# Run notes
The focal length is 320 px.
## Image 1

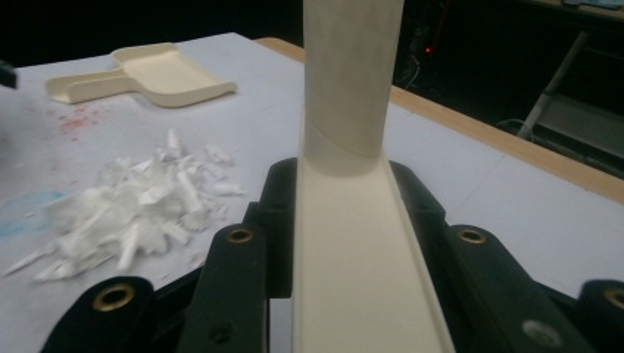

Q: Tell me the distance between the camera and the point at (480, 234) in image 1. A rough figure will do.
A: 0.07 m
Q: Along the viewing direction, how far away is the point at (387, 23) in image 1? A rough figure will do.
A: 0.08 m
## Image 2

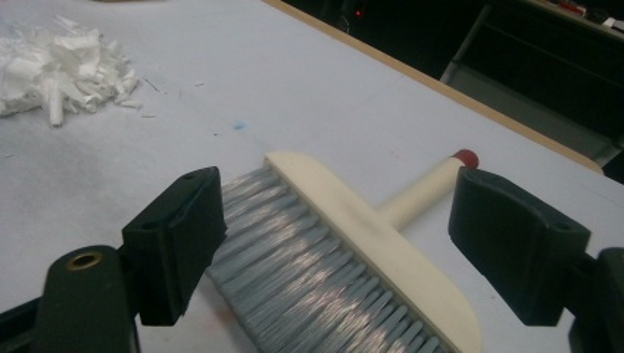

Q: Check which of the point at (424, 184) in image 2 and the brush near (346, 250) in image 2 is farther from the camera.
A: the point at (424, 184) in image 2
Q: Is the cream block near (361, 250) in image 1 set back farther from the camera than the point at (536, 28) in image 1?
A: no
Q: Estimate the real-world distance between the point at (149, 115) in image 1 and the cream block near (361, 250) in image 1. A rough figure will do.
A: 0.35 m
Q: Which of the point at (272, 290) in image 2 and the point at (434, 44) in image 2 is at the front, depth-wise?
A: the point at (272, 290) in image 2
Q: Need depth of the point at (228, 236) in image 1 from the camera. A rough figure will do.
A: 0.07 m
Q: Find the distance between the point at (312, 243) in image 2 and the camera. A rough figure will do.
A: 0.19 m
